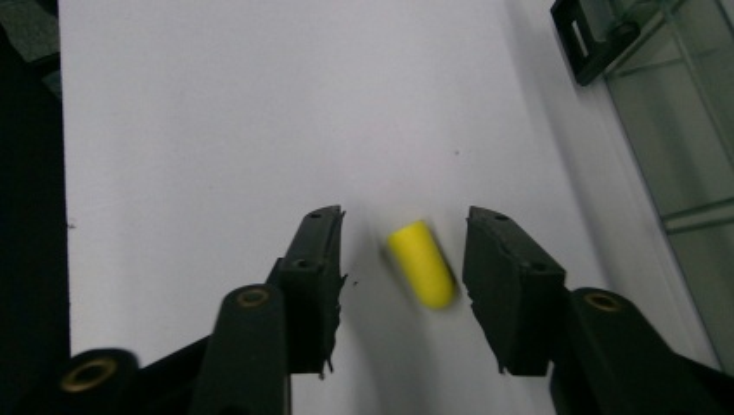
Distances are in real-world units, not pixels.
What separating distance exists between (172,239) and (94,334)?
38 mm

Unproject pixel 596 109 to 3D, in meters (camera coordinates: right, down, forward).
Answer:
(0.072, -0.030, 0.116)

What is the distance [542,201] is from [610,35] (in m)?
0.046

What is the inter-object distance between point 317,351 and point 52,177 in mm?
174

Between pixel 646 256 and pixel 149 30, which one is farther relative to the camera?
pixel 149 30

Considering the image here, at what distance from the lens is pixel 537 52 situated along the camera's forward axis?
122mm

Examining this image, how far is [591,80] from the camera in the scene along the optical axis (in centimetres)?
10.9

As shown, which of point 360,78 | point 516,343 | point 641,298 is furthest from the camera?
point 360,78

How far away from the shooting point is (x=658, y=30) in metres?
0.086

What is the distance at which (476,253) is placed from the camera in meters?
0.083

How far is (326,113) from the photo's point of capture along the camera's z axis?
126 millimetres

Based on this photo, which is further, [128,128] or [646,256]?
[128,128]

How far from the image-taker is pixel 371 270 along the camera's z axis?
0.114m

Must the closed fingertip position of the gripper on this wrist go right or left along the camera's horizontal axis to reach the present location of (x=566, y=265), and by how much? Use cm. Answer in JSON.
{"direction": "right", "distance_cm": 4.9}

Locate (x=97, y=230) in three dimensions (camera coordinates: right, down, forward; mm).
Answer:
(-91, 8, 126)

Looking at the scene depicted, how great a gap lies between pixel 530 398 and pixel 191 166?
126mm

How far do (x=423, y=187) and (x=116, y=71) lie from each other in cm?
12.0

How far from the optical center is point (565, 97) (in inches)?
4.66

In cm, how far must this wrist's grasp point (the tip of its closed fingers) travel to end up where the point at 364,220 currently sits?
1.1

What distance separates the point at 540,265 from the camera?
6.6 centimetres

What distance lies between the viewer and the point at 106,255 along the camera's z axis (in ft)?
0.407

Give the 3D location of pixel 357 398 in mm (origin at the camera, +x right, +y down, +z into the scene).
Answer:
(-3, 55, 107)

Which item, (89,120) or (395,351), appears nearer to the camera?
(395,351)

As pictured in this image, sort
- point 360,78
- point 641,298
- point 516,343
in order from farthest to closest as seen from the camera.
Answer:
point 360,78 > point 641,298 > point 516,343

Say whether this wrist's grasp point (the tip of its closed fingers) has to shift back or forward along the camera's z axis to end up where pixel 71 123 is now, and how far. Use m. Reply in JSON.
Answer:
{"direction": "forward", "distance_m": 0.023}

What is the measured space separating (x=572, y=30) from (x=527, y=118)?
0.027 meters

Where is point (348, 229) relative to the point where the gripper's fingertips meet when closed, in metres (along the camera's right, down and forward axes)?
(-0.014, 0.000, 0.005)
